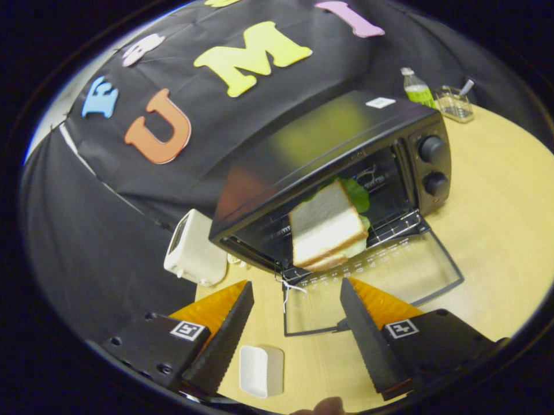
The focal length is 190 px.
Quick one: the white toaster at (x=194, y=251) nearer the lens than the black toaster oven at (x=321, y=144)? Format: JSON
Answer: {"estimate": false}
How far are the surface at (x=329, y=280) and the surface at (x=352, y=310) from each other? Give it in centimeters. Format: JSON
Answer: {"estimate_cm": 20.6}
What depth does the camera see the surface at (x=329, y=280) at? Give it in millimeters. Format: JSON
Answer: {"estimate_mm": 290}
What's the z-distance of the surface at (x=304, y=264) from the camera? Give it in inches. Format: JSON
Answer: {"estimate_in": 9.4}
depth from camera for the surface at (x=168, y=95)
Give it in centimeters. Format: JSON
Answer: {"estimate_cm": 51.2}
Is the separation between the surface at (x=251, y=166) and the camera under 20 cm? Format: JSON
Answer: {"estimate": false}
